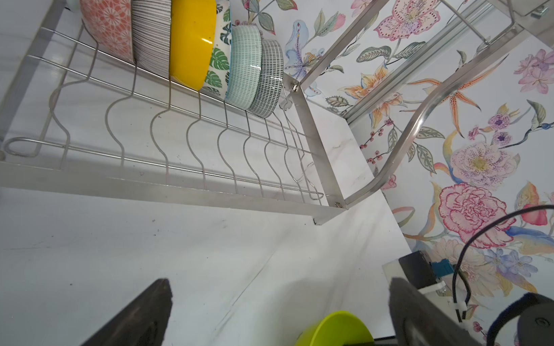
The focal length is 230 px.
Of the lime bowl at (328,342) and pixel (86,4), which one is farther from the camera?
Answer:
the lime bowl at (328,342)
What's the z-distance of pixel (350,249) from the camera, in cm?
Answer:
42.1 centimeters
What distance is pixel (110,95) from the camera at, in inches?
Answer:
10.5 inches
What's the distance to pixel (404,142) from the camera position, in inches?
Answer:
11.6 inches
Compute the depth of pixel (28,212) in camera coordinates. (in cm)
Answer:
18.0 centimeters
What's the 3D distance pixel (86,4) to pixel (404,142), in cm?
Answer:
37.2 centimeters
